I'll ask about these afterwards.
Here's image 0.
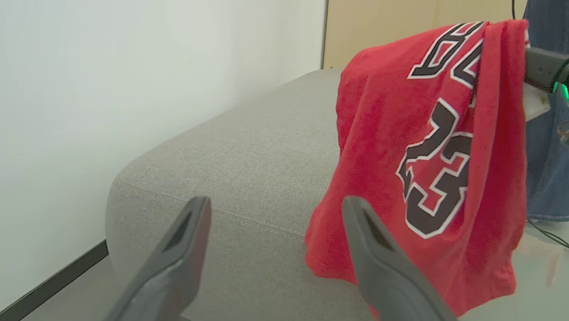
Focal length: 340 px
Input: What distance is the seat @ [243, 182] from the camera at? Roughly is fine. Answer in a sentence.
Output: The range from the camera to the seat @ [243, 182] is 0.50m.
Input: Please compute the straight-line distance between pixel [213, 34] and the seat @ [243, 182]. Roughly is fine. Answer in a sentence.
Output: Taking depth into account, pixel [213, 34] and the seat @ [243, 182] are 0.74m apart.
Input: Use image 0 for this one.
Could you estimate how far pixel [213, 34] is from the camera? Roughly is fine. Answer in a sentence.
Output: Along the camera's viewing axis, pixel [213, 34] is 1.08m out.
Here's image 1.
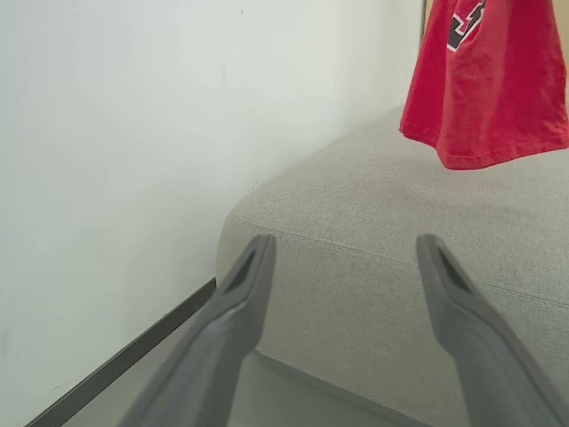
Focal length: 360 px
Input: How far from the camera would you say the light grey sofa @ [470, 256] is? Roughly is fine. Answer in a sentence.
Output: The light grey sofa @ [470, 256] is at a depth of 0.37m.
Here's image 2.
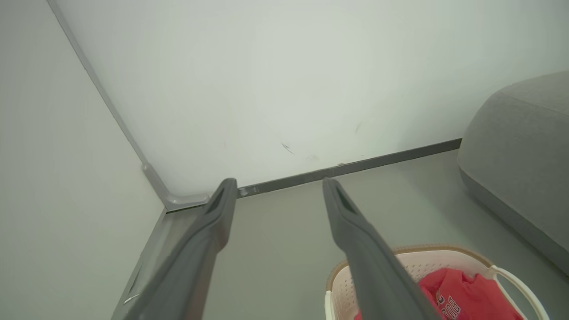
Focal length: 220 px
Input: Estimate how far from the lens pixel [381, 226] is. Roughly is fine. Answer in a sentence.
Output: Pixel [381, 226] lies at roughly 0.64m from the camera.
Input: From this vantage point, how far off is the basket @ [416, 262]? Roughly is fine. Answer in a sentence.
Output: In camera coordinates, the basket @ [416, 262] has a depth of 0.42m.
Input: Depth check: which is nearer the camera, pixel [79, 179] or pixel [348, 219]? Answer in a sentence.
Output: Comparing pixel [79, 179] with pixel [348, 219], the nearer to the camera is pixel [348, 219].
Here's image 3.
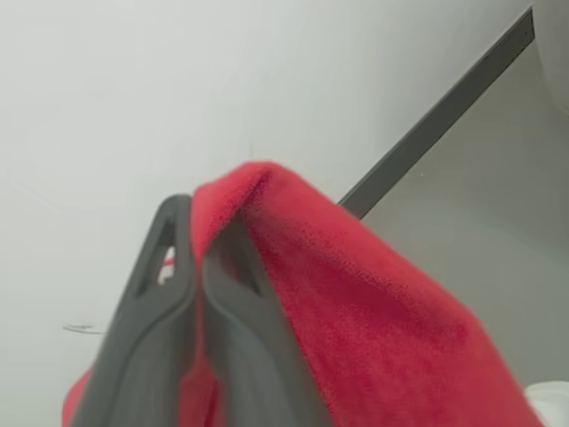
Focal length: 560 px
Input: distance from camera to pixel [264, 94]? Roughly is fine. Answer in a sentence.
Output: Pixel [264, 94] appears at a camera distance of 0.63m.
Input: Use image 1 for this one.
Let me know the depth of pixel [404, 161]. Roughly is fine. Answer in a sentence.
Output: The range from the camera to pixel [404, 161] is 0.57m.
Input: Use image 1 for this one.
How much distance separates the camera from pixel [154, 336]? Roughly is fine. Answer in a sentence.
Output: The distance from the camera to pixel [154, 336] is 0.80m.
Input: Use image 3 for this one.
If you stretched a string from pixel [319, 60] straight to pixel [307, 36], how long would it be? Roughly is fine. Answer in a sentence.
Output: From pixel [319, 60] to pixel [307, 36] it is 0.04m.
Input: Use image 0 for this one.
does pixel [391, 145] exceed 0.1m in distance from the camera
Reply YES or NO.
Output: YES
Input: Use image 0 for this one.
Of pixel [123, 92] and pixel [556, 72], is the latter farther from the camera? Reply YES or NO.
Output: NO
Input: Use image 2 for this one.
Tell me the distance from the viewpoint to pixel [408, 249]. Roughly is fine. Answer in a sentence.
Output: The photo places pixel [408, 249] at a depth of 0.40m.
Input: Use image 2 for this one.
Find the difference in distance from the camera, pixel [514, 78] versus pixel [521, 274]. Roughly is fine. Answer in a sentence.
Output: From the viewpoint, pixel [514, 78] is farther than pixel [521, 274] by approximately 0.29m.
